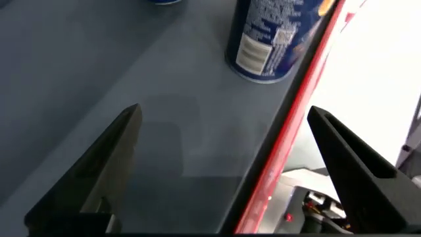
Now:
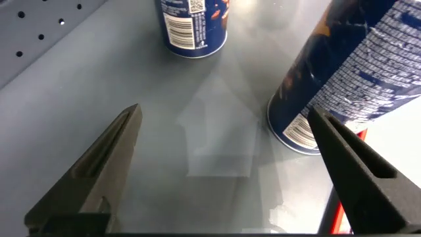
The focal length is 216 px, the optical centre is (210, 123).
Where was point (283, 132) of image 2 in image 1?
[236, 61]
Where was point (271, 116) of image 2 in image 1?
[228, 51]
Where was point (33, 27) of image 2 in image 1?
out of view
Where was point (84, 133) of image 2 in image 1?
[60, 62]
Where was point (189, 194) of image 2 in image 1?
[152, 109]
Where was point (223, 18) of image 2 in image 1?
out of view
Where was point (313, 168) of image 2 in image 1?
[262, 93]
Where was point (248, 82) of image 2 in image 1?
[211, 25]
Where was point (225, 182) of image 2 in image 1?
[184, 101]
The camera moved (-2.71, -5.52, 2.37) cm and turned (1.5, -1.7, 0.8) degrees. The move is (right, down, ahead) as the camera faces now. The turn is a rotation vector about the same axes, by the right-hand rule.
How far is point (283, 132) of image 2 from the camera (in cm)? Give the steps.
Same point in image 1: (236, 61)
Lens distortion: small
With the camera's turn undone = (236, 61) rotated by (-1.5, 1.7, -0.8) degrees = (241, 66)
Disparity in y = 66 - 132 = -66 px
Pixels from centre = 66 - 123 = -57 px
Depth = (focal length * move down - pixels from centre * move ahead) / disparity = (216 * (-5.52) - (-57) * 2.37) / (-66) = (-1192.32 - (-135.09)) / (-66) = -1057.23 / (-66) = 16.0 cm
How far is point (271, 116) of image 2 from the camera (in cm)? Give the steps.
Same point in image 1: (228, 51)
Lens distortion: small
With the camera's turn undone = (228, 51) rotated by (-1.5, 1.7, -0.8) degrees = (233, 57)
Disparity in y = 57 - 116 = -59 px
Pixels from centre = 57 - 123 = -66 px
Depth = (focal length * move down - pixels from centre * move ahead) / disparity = (216 * (-5.52) - (-66) * 2.37) / (-59) = (-1192.32 - (-156.42)) / (-59) = -1035.9 / (-59) = 17.6 cm
